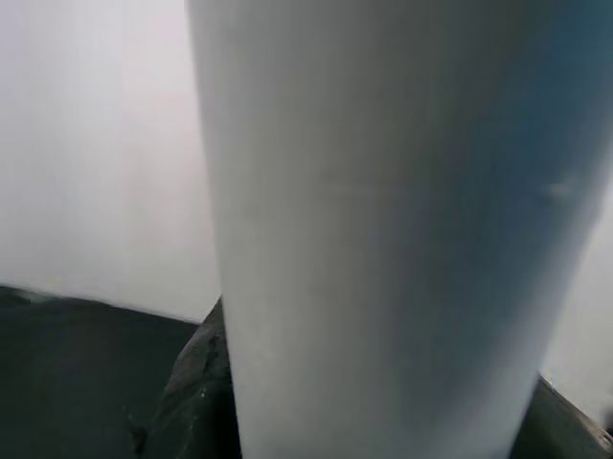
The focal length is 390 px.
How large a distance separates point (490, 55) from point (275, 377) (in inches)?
2.42

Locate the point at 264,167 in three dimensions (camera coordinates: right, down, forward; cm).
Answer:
(-0.9, -1.2, 7.6)

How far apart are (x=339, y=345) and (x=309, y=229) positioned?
1.9 centimetres

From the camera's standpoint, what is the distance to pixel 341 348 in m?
0.061

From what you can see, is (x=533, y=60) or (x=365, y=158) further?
(x=533, y=60)

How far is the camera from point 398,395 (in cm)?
6.1

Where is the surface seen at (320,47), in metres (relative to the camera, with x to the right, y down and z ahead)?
(0.002, -0.030, 0.065)

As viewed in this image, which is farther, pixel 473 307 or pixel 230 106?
pixel 230 106

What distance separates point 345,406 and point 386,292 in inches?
0.77

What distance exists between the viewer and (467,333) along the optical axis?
0.063m

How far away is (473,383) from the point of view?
2.48 inches

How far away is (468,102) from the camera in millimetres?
58

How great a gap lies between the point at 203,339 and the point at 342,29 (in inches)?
2.33

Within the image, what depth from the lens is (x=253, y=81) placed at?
6.9 centimetres

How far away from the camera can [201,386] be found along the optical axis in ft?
0.207

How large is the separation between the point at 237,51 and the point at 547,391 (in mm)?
104

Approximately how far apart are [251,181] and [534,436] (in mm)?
66

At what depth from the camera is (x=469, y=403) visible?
6.2 centimetres

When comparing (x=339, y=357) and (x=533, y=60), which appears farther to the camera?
(x=533, y=60)

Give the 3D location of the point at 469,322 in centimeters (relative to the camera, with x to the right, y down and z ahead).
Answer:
(2.6, 1.5, 6.3)

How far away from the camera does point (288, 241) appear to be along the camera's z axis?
0.218 ft
